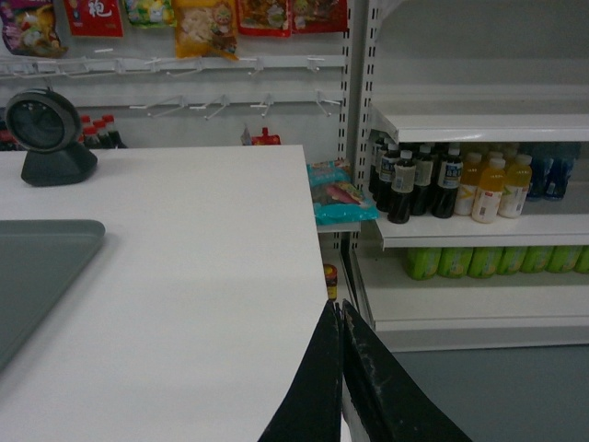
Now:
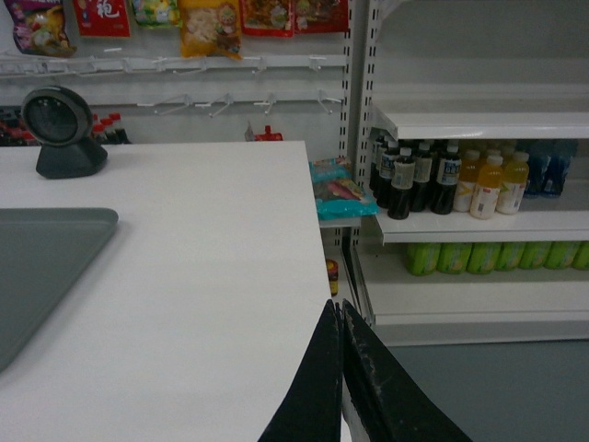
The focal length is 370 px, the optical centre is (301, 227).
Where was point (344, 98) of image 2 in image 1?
[343, 99]
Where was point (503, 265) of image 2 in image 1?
[505, 269]
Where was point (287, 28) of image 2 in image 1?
[285, 27]
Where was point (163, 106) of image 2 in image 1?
[158, 107]
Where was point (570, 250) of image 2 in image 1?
[572, 254]
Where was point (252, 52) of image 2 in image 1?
[249, 52]
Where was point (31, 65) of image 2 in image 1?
[21, 66]
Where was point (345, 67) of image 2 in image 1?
[344, 68]
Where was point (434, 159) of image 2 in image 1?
[435, 162]
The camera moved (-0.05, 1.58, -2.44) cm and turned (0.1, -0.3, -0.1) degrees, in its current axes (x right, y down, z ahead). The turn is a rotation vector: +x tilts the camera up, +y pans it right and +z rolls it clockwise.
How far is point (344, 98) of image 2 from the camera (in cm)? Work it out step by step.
Match in image 1: (343, 99)
Lens distortion: small
Without the rotation = (343, 99) rotated by (-0.1, 0.3, 0.1) degrees = (345, 100)
Parallax in y = 100 − 98 = 2 px, too small to triangulate
Depth ≈ 119.3 cm
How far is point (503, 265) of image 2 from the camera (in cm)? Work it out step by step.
Match in image 1: (505, 269)
Lens distortion: small
Without the rotation = (505, 269) rotated by (-0.1, 0.3, 0.1) degrees = (508, 270)
Parallax in x = 508 − 503 = 5 px, too small to triangulate
Depth ≈ 128.7 cm
